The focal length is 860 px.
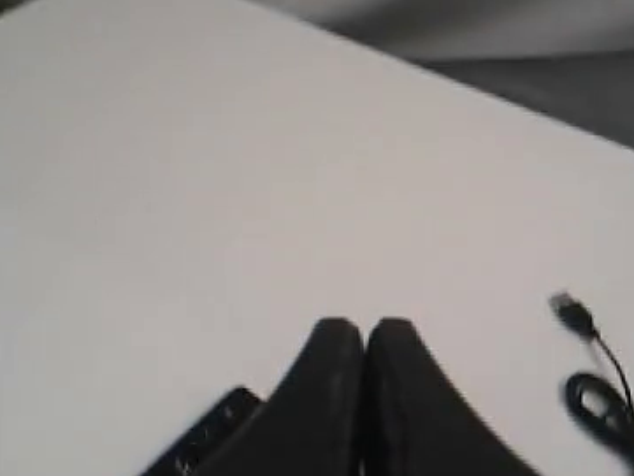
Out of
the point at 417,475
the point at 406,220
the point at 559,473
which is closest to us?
the point at 417,475

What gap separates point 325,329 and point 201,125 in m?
0.66

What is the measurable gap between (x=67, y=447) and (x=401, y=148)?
336 millimetres

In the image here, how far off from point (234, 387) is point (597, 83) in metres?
0.56

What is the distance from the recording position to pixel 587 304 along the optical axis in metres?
0.56

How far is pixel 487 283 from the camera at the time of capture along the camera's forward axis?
0.58 metres

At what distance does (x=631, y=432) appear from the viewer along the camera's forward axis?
1.589 feet

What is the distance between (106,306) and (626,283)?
353 millimetres

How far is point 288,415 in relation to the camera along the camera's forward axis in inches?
3.50

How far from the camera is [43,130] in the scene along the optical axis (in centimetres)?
78.3

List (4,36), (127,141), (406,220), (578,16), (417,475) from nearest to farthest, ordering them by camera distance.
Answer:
1. (417,475)
2. (406,220)
3. (127,141)
4. (578,16)
5. (4,36)

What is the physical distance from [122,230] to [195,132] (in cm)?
12.6

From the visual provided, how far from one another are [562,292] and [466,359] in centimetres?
8.5

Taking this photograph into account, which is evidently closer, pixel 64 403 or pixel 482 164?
pixel 64 403

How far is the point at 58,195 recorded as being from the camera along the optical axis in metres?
0.71

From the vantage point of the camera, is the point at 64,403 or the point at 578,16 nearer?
the point at 64,403

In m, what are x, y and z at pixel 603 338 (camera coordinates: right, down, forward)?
(0.179, 0.062, 0.541)

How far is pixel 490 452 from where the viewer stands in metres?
0.08

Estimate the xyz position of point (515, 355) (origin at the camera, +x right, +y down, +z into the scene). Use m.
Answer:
(0.123, 0.073, 0.539)

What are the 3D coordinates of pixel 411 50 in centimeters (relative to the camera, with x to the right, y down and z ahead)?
(11.0, -21.8, 99.0)

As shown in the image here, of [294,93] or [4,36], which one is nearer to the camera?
[294,93]

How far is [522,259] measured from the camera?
595 mm

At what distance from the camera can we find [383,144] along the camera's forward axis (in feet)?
2.31
